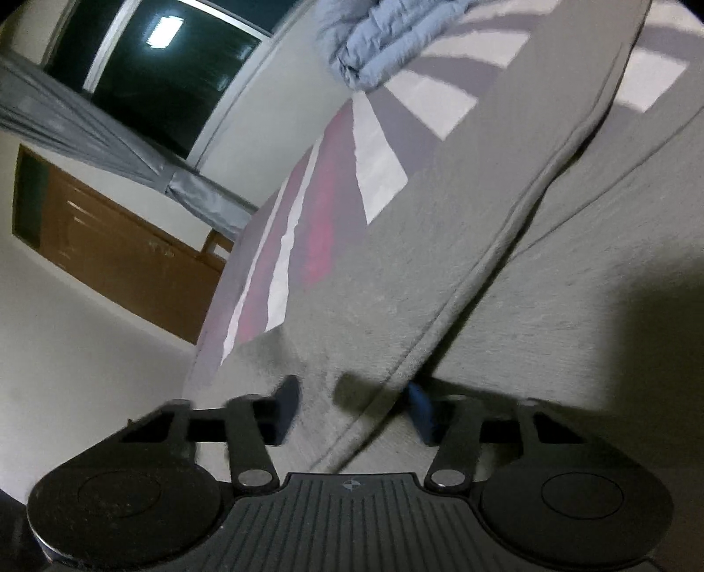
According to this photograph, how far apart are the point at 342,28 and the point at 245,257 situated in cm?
64.9

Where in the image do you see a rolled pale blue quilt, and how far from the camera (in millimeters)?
(383, 39), 498 millimeters

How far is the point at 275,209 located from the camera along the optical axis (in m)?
0.91

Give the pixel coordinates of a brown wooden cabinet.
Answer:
[118, 251]

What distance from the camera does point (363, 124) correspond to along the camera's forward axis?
1.684 ft

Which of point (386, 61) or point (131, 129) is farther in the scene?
point (131, 129)

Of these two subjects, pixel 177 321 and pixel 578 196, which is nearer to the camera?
pixel 578 196

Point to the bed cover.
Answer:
(307, 229)

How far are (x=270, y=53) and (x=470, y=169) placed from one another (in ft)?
5.14

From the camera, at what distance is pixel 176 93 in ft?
4.15

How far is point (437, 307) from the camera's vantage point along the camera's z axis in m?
0.14

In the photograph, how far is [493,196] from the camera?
0.14 m

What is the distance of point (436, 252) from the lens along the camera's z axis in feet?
0.51

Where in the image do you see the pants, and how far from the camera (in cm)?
(484,273), 12.8 cm

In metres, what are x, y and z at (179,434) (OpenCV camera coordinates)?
(-0.044, 0.032, 0.068)

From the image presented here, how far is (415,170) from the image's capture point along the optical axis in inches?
9.87

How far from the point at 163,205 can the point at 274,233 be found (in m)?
1.35

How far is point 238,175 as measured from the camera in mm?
1544

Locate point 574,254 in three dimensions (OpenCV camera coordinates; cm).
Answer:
(8.5, -2.0, 10.5)

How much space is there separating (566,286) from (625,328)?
0.03 m

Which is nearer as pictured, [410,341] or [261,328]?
[410,341]
